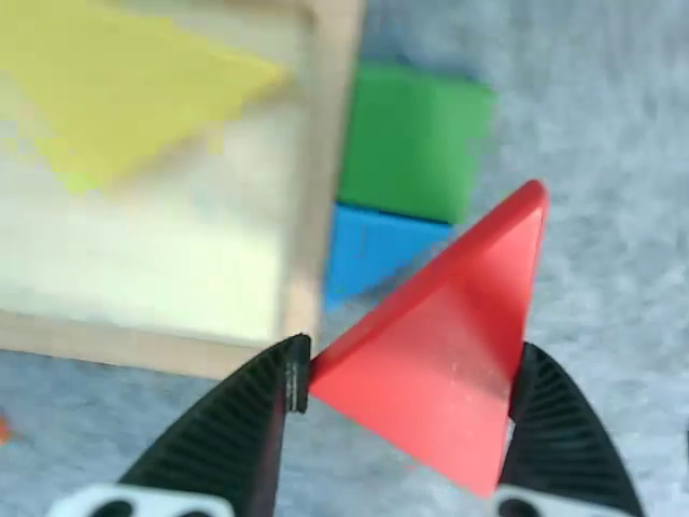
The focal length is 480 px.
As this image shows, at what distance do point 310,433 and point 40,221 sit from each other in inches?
4.51

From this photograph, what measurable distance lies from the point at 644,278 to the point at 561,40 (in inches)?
3.04

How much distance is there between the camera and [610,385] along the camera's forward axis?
16.9 centimetres

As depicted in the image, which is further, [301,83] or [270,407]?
[301,83]

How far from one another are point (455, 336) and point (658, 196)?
81 millimetres

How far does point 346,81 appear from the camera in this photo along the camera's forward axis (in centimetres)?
12.0

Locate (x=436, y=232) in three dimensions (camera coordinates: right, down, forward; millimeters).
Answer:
(22, -7, 136)

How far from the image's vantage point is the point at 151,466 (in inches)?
3.09

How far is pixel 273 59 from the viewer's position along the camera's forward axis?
11.8 cm

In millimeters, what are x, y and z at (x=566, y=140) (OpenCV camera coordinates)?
(57, -32, 132)

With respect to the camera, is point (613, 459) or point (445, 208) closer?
point (613, 459)

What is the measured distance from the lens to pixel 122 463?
0.191 m

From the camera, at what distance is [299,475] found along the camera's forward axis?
191mm

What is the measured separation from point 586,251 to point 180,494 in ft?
0.415

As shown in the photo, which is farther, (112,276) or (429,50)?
(112,276)

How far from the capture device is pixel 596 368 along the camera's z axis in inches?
6.55

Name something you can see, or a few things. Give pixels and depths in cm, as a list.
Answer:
- red triangle [431,334]: 10.5 cm
- green square [415,140]: 12.4 cm

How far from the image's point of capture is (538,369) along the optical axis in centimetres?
10.7
